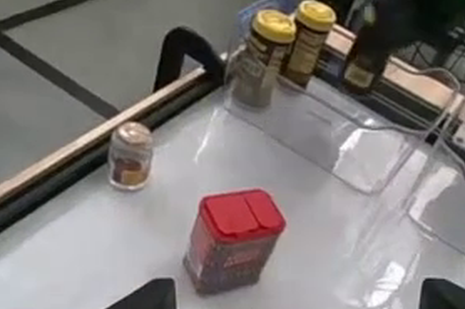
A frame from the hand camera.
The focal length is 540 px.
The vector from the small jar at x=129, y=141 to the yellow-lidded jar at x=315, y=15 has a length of 31.1 cm.
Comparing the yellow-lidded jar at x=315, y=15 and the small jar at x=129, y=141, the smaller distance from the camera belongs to the small jar.
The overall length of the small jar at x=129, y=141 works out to 6.6 cm.
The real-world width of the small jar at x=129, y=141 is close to 3.9 cm.
